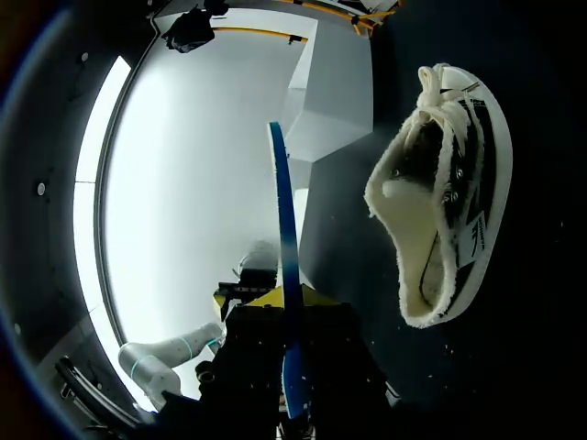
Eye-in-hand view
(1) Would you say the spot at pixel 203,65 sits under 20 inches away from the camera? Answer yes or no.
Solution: No
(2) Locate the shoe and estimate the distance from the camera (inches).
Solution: 440,192, 3 inches
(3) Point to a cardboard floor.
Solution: No cardboard floor in view, so I can't say.
